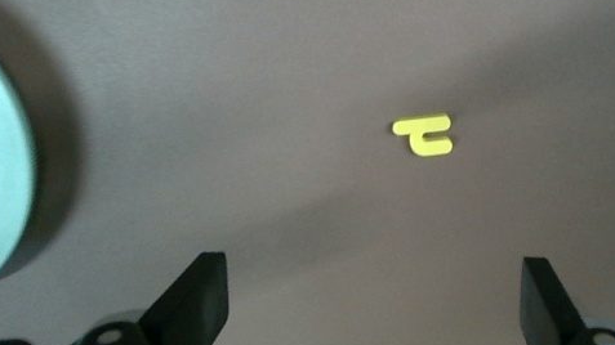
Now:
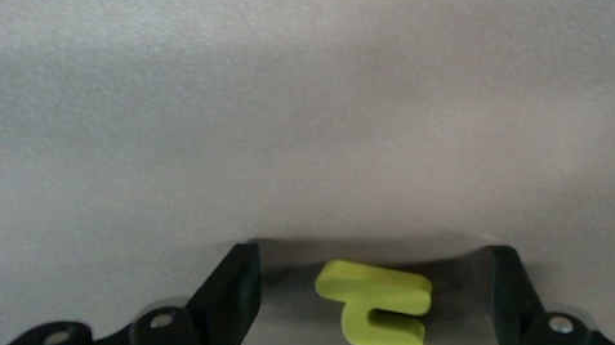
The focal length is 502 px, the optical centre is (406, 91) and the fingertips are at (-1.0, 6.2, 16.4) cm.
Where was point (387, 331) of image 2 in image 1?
[432, 143]
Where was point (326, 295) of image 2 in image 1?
[400, 132]
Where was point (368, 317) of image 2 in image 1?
[422, 138]
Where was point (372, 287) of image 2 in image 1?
[421, 124]
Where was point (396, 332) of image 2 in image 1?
[437, 142]
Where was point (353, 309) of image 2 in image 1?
[414, 136]
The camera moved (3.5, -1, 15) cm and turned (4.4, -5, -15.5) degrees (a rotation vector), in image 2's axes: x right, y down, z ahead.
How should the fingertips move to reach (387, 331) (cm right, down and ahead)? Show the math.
Same point in image 1: (432, 143)
Lens distortion: small
With the camera's turn undone = (432, 143) rotated by (-4.4, 5, 15.5) degrees = (456, 194)
Shift in y = 194 − 331 = -137 px
Pixels from centre = 194 − 91 = 103 px
Depth = (focal length × move down − pixels from centre × move ahead) / shift = (502 × (-1) − 103 × 15) / (-137) = (-502 − 1545) / (-137) = -2047 / (-137) = 14.9 cm
Right of the camera = (x − centre x) × depth / focal length = (387 − 406) × 14.9 / 502 = -0.6 cm
Down from the camera = (y − centre y) × depth / focal length = (331 − 91) × 14.9 / 502 = 7.1 cm
Offset = (right, down, depth) − fingertips = (-0.6, 7.1, 14.9) − (-1.0, 6.2, 16.4) = (0.4, 0.9, -1.5) cm
Would the fingertips close on that exact spot? yes
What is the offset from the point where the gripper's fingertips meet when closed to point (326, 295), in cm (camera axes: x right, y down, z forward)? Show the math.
Same point in image 1: (400, 132)
Lens distortion: small
With the camera's turn undone = (400, 132) rotated by (-4.4, 5, 15.5) degrees = (427, 174)
Shift in y = 174 − 295 = -121 px
Pixels from centre = 174 − 91 = 83 px
Depth = (focal length × move down − pixels from centre × move ahead) / shift = (502 × (-1) − 83 × 15) / (-121) = (-502 − 1245) / (-121) = -1747 / (-121) = 14.4 cm
Right of the camera = (x − centre x) × depth / focal length = (326 − 406) × 14.4 / 502 = -2.3 cm
Down from the camera = (y − centre y) × depth / focal length = (295 − 91) × 14.4 / 502 = 5.9 cm
Offset = (right, down, depth) − fingertips = (-2.3, 5.9, 14.4) − (-1.0, 6.2, 16.4) = (-1.3, -0.3, -2.0) cm
Would the fingertips close on that exact spot? yes
